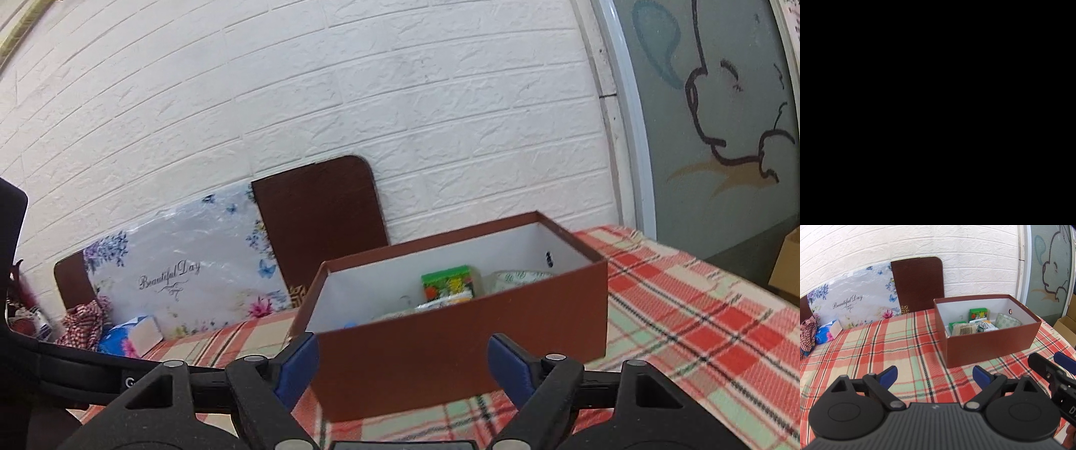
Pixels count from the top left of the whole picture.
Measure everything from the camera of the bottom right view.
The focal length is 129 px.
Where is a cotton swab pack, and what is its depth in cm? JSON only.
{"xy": [965, 328], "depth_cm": 35.3}
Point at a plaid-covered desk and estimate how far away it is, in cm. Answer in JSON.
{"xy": [886, 346], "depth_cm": 40.1}
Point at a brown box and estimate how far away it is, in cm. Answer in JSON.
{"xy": [989, 344], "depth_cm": 27.9}
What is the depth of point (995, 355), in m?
0.315
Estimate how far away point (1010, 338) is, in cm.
27.9
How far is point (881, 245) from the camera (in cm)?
40.3
